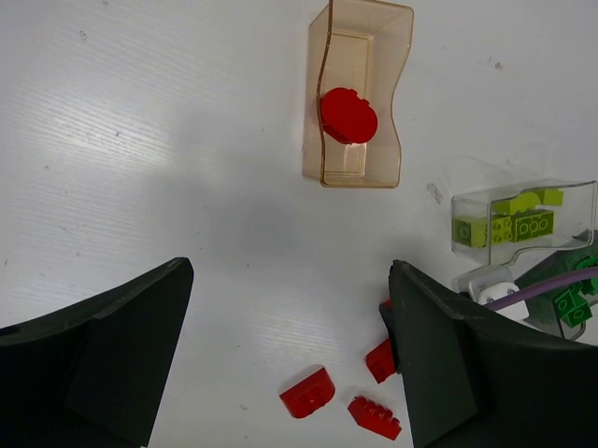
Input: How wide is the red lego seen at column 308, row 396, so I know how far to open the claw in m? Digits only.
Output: 0.035
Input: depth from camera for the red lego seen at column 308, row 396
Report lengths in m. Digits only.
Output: 0.418
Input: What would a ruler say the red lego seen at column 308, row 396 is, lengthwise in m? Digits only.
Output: 0.059
